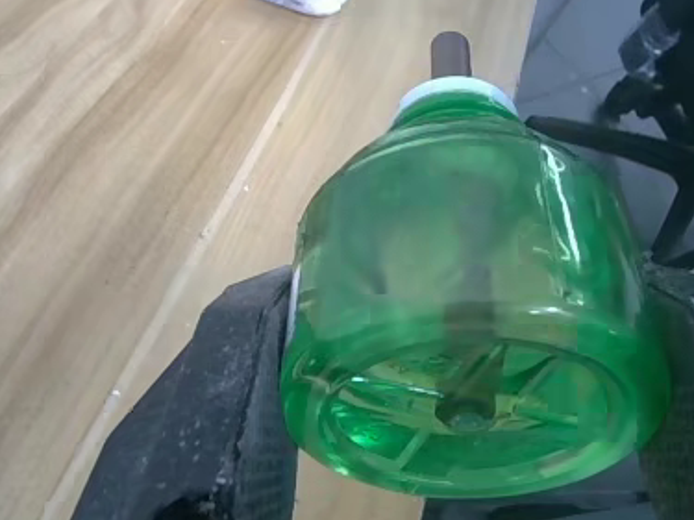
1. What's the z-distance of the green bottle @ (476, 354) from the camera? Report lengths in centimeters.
7.3 centimeters
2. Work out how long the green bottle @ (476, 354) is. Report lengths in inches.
2.2 inches
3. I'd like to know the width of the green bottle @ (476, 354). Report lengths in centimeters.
3.8 centimeters
